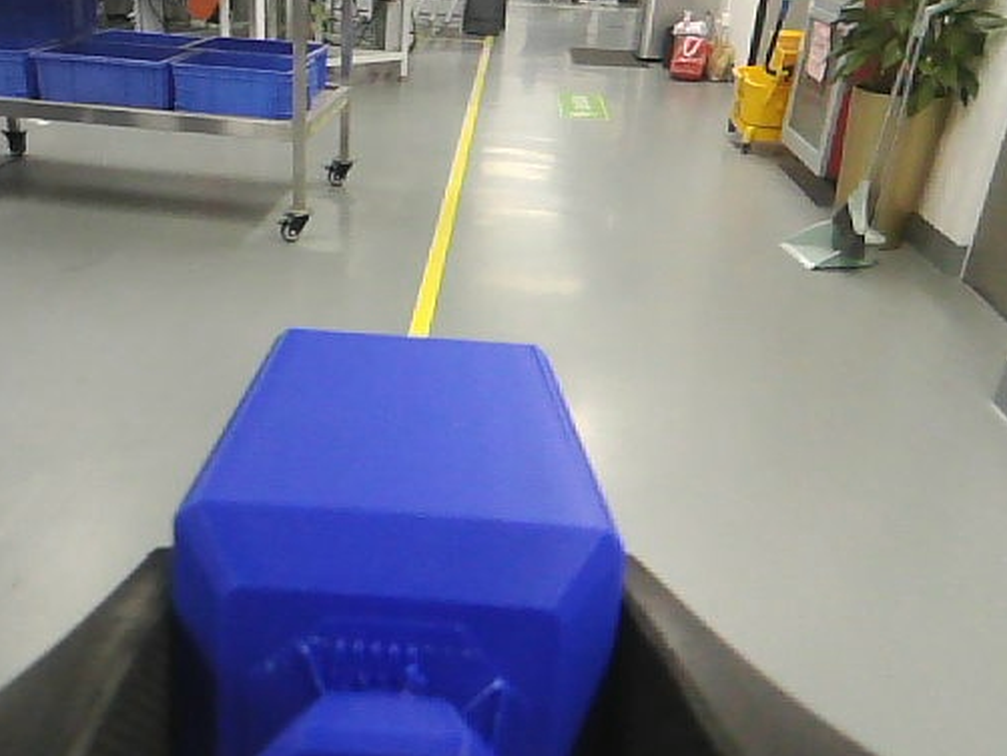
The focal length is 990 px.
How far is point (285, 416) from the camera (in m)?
0.123
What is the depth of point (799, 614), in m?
1.729
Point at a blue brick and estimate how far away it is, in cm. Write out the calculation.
Position in the image: (394, 470)
Edges: (173, 608), (620, 608)
Size in the image = 620 - 173 = 447 px
True size: about 4.5 cm
Distance from the camera = focal length * true size / size in the image = 990 * 4.5 / 447 = 10.0 cm
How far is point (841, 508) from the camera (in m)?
2.039
